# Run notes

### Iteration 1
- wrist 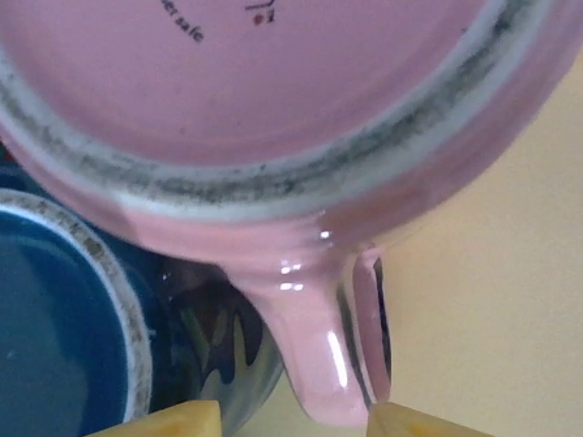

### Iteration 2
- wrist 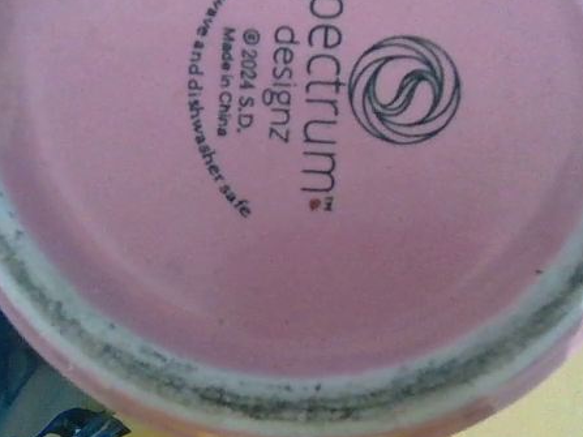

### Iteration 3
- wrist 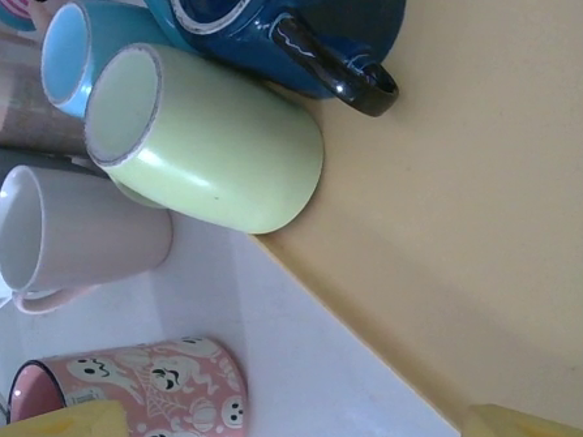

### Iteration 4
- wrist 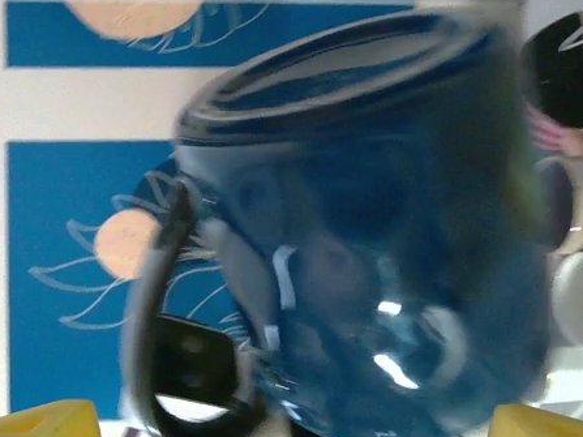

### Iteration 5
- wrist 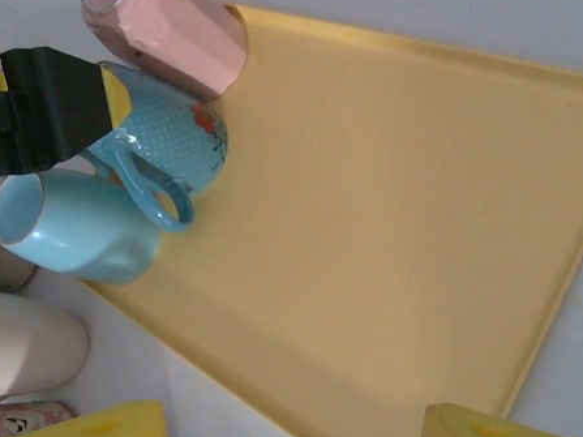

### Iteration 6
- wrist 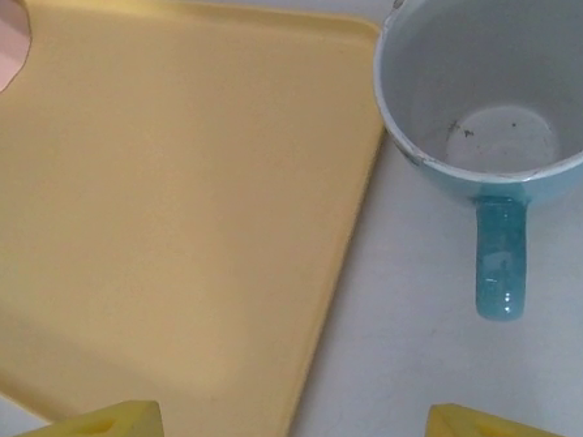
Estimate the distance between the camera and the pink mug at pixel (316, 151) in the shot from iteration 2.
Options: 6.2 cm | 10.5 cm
6.2 cm
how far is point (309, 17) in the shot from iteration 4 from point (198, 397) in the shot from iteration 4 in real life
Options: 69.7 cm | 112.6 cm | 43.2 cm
69.7 cm
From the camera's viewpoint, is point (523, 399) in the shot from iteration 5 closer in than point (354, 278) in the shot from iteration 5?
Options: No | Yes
Yes
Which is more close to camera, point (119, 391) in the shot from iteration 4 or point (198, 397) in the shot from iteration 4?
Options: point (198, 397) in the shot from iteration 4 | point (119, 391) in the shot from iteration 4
point (198, 397) in the shot from iteration 4
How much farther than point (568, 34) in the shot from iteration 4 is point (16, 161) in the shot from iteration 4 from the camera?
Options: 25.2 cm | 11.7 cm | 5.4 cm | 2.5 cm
25.2 cm
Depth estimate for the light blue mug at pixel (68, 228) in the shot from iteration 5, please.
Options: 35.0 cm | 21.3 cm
35.0 cm
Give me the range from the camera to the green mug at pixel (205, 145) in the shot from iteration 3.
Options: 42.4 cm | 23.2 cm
23.2 cm
